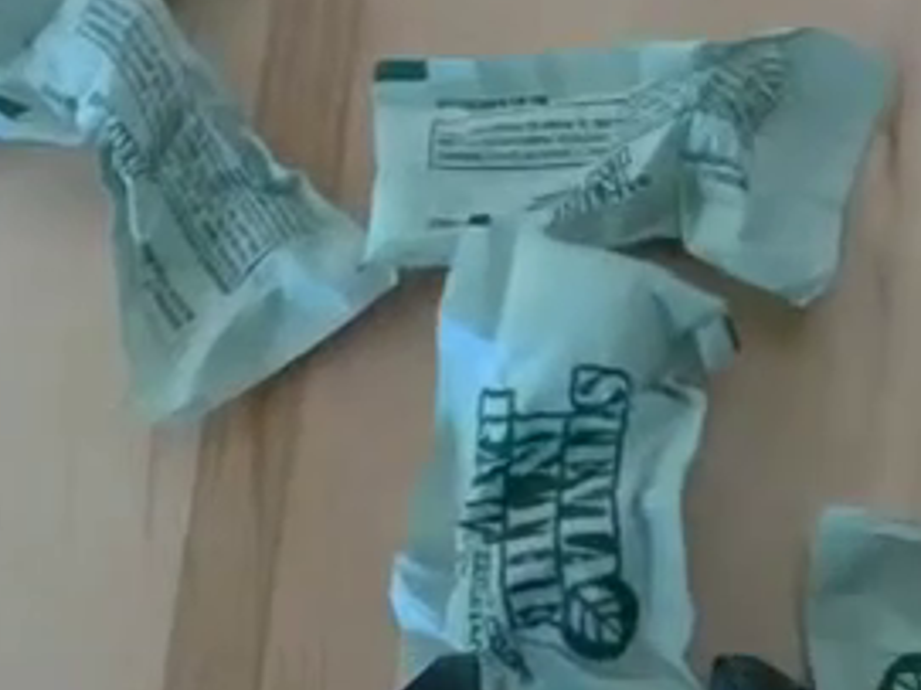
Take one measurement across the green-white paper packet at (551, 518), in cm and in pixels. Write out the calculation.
Physical size ≈ 2.8 cm
Edge pixels: (412, 507), (680, 529)
Size in the image = √((680 - 412)² + (529 - 507)²) = 269 px
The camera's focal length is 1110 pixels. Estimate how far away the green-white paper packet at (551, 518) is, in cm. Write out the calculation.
Distance from the camera = focal length · physical size / size in the image = 1110 · 2.8 / 269 = 11.6 cm
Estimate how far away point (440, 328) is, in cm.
12.3
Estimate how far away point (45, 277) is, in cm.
13.3
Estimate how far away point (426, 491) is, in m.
0.116
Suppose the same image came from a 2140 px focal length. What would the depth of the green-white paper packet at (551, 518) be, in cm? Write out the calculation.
Distance from the camera = focal length · physical size / size in the image = 2140 · 2.8 / 269 = 22.3 cm
